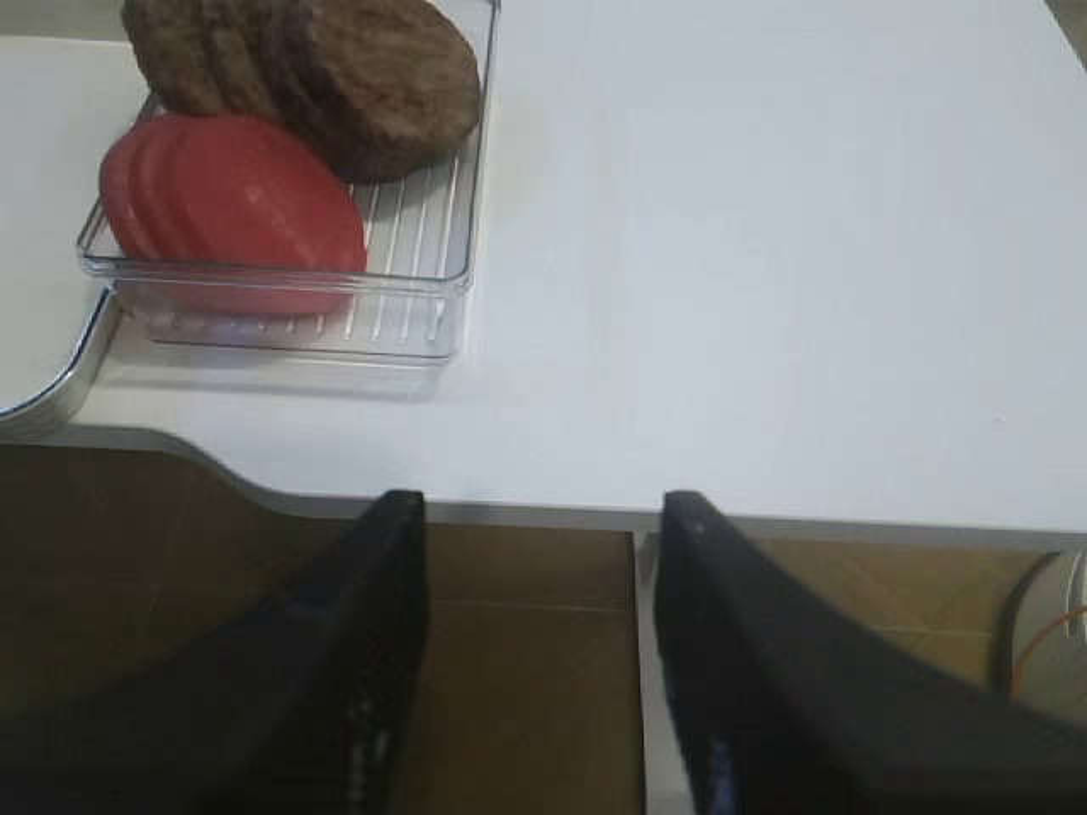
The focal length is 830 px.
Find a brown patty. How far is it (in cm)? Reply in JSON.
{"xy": [163, 29], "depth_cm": 33.1}
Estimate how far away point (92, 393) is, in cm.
30.8
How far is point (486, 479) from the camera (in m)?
0.301
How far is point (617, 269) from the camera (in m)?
0.366
